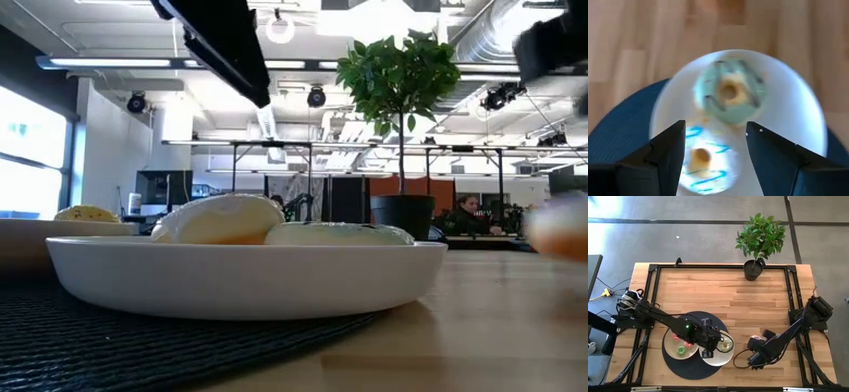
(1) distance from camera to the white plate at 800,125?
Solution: 0.227m.
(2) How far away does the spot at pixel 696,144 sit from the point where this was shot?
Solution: 0.177m.
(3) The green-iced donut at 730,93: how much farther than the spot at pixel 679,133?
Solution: 0.127m.
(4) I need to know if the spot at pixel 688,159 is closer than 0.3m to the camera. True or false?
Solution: True.
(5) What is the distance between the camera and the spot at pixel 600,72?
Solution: 0.240m.
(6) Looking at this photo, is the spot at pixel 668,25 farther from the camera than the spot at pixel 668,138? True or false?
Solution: True.
